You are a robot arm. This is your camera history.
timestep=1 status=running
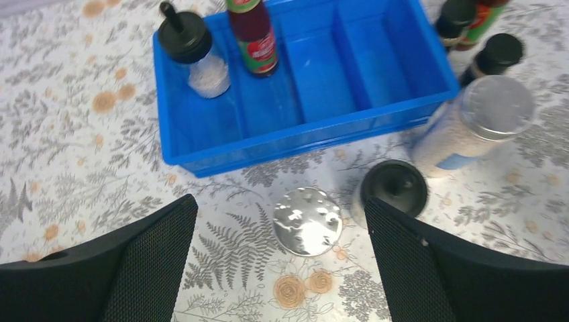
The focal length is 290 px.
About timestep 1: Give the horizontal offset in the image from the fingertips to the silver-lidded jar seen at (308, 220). right by 2.0 cm
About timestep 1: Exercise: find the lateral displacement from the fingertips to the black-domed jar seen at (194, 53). left by 10.9 cm
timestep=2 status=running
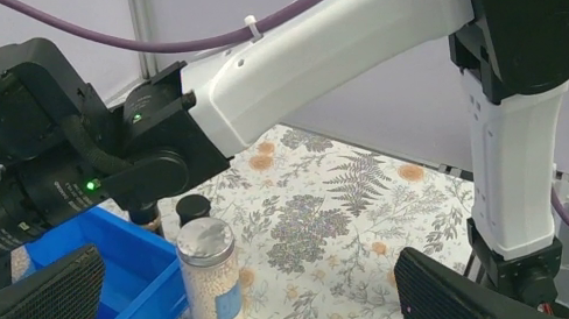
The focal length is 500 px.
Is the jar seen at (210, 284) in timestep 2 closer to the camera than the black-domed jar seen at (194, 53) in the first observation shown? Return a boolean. false
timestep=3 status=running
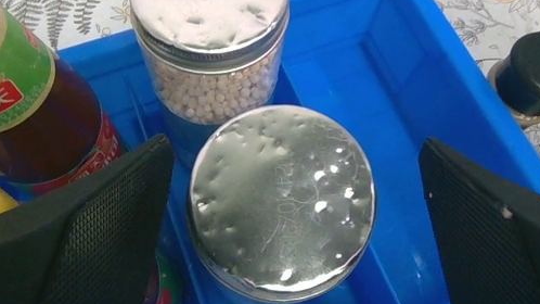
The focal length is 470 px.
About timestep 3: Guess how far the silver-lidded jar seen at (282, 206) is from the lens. approximately 13.5 cm
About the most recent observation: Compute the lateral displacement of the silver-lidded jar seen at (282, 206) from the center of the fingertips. left by 0.4 cm
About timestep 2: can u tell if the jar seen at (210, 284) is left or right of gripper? left
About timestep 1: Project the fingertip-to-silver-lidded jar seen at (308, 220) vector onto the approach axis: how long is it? approximately 3.3 cm
